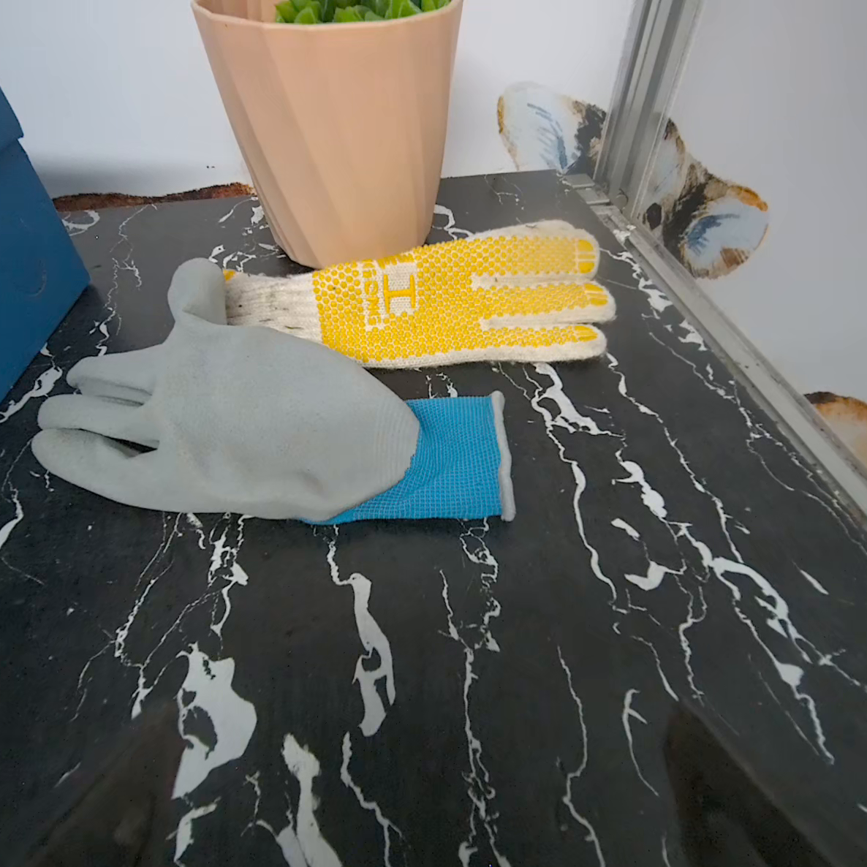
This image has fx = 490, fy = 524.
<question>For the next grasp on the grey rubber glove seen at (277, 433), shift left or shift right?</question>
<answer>left</answer>
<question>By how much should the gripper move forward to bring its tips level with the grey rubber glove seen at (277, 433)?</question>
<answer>about 11.9 cm</answer>
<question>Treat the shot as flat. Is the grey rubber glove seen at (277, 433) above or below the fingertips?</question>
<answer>above</answer>
